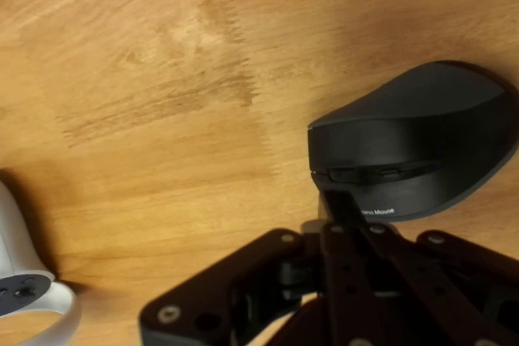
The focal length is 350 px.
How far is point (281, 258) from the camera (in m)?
0.111
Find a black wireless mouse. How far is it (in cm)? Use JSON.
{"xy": [416, 140], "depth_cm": 16.0}
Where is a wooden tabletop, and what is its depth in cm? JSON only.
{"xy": [167, 192], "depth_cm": 24.0}
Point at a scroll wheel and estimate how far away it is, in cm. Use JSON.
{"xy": [344, 176], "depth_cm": 17.8}
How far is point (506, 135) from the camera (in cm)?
15.8
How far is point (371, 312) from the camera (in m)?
0.078
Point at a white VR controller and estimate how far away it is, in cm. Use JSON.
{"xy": [3, 245], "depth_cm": 24.9}
